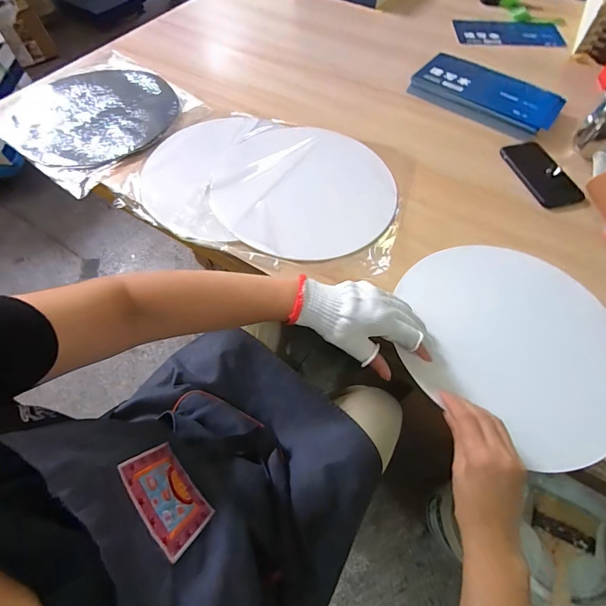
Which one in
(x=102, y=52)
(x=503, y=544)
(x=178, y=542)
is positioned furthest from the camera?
(x=102, y=52)

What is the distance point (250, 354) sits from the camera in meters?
0.605

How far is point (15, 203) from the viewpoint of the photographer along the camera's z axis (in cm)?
156.8

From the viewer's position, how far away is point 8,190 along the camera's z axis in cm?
154.6

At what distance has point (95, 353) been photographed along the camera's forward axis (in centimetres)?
34.7

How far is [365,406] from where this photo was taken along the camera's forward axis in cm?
57.8

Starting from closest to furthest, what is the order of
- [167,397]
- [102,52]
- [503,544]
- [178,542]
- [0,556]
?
[0,556] → [178,542] → [503,544] → [167,397] → [102,52]

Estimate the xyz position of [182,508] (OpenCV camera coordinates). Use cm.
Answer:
(-10.3, 17.6, 29.8)

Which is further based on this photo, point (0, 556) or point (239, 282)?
point (239, 282)

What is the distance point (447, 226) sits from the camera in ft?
1.810

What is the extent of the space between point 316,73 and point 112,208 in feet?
4.239

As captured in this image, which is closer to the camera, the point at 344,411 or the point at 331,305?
the point at 331,305

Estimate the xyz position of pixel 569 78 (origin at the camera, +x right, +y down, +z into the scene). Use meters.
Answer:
(0.581, -0.490, 0.755)

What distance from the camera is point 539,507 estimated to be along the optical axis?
0.655 m

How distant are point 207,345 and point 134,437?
1.005 feet

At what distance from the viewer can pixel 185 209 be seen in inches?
21.42

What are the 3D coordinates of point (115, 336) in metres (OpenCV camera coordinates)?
(-0.192, 0.034, 0.355)

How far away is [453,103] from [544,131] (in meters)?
0.171

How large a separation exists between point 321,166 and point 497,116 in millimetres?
359

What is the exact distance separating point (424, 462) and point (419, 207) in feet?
2.909

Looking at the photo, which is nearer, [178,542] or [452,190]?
[178,542]

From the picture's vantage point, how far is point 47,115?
0.657m

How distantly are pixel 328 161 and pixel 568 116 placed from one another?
0.481 meters
